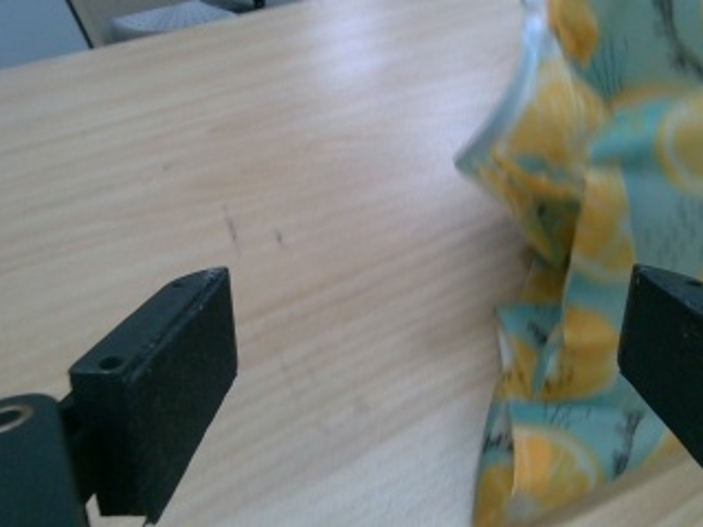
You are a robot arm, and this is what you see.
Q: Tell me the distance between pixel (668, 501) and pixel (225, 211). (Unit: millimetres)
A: Somewhere around 231 millimetres.
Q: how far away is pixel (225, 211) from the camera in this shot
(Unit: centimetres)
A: Roughly 26.2 centimetres.
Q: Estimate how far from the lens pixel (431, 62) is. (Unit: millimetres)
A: Its depth is about 361 millimetres.
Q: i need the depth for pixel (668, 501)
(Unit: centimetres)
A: The depth is 14.7 centimetres.
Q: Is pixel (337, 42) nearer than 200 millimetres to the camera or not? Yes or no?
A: No.
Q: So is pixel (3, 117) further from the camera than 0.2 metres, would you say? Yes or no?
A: Yes.
